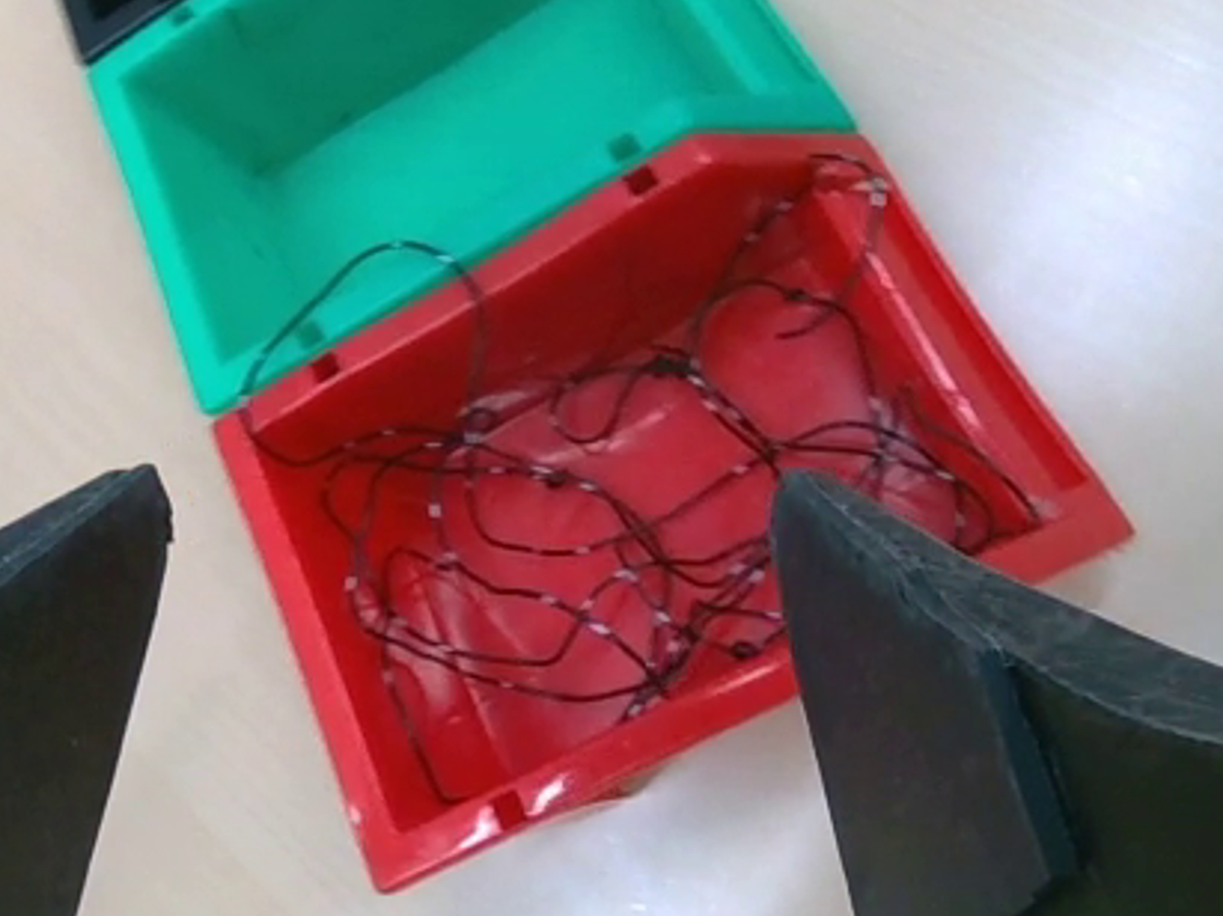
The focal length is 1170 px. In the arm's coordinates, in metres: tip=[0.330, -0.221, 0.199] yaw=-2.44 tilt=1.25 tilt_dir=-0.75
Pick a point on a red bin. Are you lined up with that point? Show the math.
Red bin: pixel (444, 840)
Spot straight below the gripper: (723, 635)
Gap right in the picture ≈ -0.048 m
Gap up in the picture ≈ -0.047 m
Picture right, in the arm's axes = (cos(yaw), sin(yaw)) = (cos(-2.44), sin(-2.44)) = (-0.764, -0.645)
Picture up, in the arm's axes = (-sin(yaw), cos(yaw)) = (0.645, -0.764)
Move = gap right * picture right + gap up * picture up = -0.048 * (-0.764, -0.645) + (-0.047) * (0.645, -0.764) = (0.006, 0.067) m
Goal = tip + move = (0.330, -0.221) + (0.006, 0.067) = (0.336, -0.154) m
Distance to move = sqrt(0.006^2 + 0.067^2) = 0.067 m
Lined up (within 0.02 m)? 0.067 >= 0.02, so no
